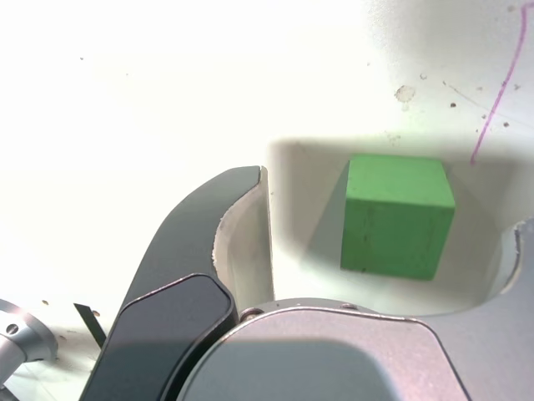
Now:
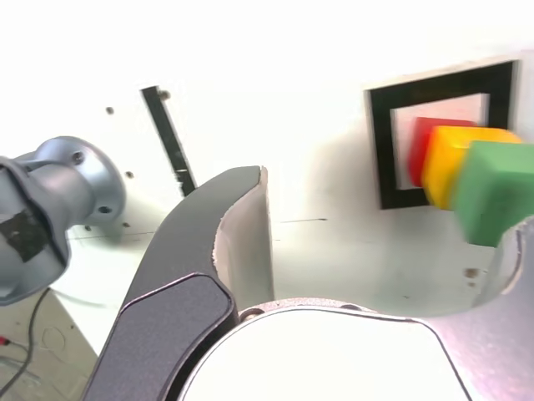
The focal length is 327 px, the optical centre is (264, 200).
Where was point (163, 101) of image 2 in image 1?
[95, 316]
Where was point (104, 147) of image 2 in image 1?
[41, 318]
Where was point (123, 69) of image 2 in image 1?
[59, 288]
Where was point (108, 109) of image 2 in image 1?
[45, 301]
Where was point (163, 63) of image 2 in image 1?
[95, 298]
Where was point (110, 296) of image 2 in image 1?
[42, 388]
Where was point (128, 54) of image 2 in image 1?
[64, 283]
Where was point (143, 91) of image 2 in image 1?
[76, 305]
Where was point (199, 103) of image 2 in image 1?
hidden
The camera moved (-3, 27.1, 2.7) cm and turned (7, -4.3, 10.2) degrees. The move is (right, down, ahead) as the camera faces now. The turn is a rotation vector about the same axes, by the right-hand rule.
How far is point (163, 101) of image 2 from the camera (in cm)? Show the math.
Same point in image 1: (95, 316)
Lens distortion: small
Without the rotation = (95, 316) rotated by (-7, 4.3, -10.2) degrees = (143, 386)
Disparity in y = 386 - 101 = 285 px
Pixels from centre = 386 - 200 = 186 px
Depth = (focal length * move down - pixels from centre * move ahead) / disparity = (327 * 27.1 - 186 * 2.7) / 285 = (8861.7 - 502.2) / 285 = 8359.5 / 285 = 29.3 cm
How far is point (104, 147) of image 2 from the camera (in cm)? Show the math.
Same point in image 1: (41, 318)
Lens distortion: small
Without the rotation = (41, 318) rotated by (-7, 4.3, -10.2) degrees = (91, 396)
Disparity in y = 396 - 147 = 249 px
Pixels from centre = 396 - 200 = 196 px
Depth = (focal length * move down - pixels from centre * move ahead) / disparity = (327 * 27.1 - 196 * 2.7) / 249 = (8861.7 - 529.2) / 249 = 8332.5 / 249 = 33.5 cm
